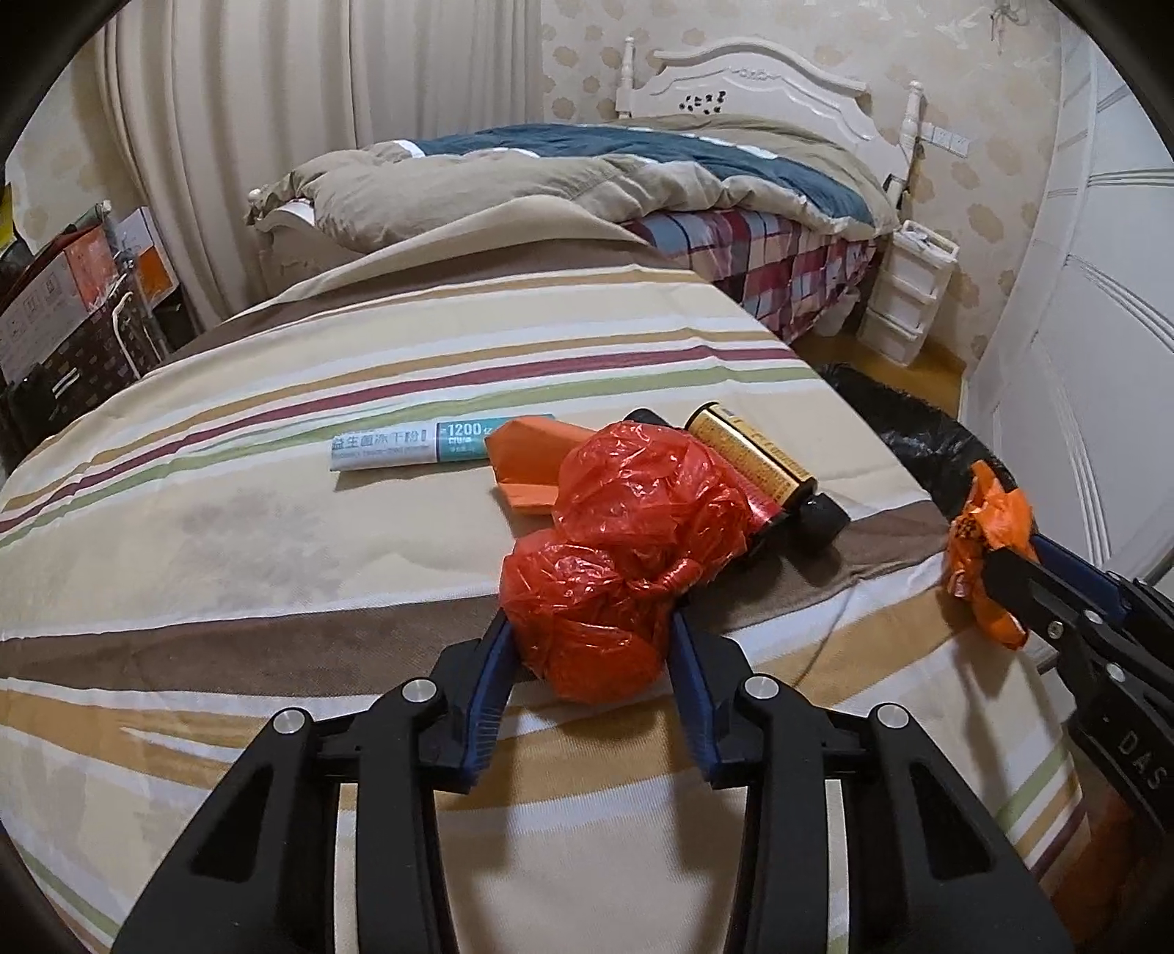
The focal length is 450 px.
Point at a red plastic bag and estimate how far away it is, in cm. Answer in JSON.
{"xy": [650, 511], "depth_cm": 10.1}
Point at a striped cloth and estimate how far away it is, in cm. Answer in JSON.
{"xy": [213, 452], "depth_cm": 17.5}
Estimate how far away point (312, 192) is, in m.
0.586
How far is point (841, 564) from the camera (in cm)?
14.6
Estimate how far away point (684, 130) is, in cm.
148.7
